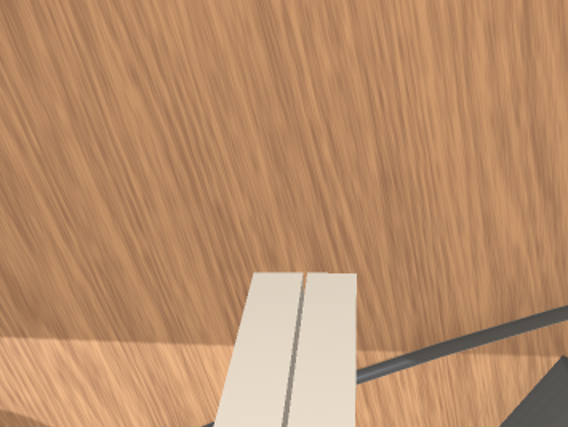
1. Next, the distance between the surface at x=218, y=315 and the surface at x=140, y=51. Tell me briefly.
Roughly 0.088 m.
2. From where the camera stands, is the surface at x=218, y=315 or the surface at x=279, y=157 closer? Tell me briefly.
The surface at x=279, y=157 is nearer.
3. What's the camera depth reading for the surface at x=528, y=215? Tell me briefly.
Somewhere near 0.192 m.
